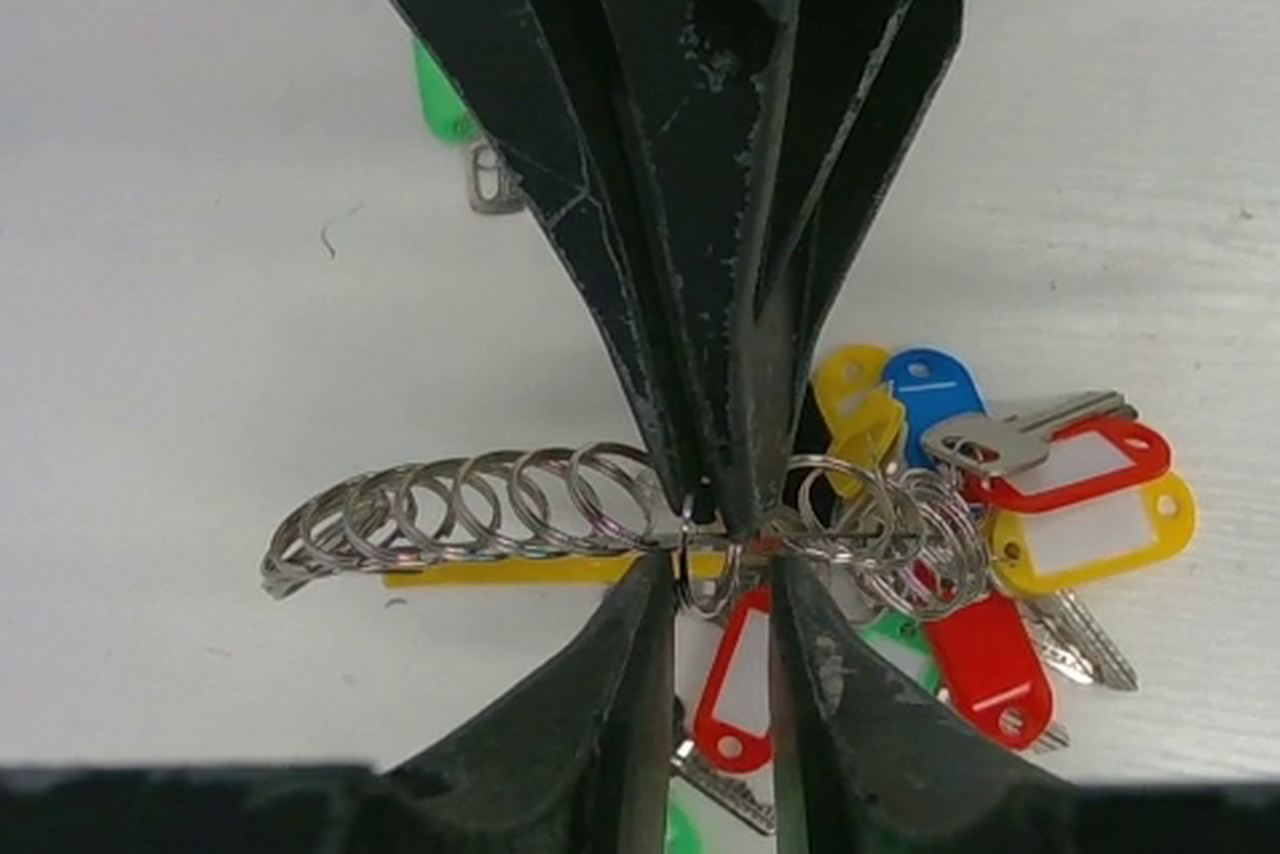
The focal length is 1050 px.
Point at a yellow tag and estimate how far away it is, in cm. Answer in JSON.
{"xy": [1131, 528], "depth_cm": 23.1}
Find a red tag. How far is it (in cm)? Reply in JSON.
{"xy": [1101, 456], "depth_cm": 22.9}
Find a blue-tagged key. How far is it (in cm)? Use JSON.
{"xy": [927, 381], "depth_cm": 24.0}
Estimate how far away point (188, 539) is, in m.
0.304
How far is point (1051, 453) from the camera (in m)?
0.229
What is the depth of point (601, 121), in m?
0.103
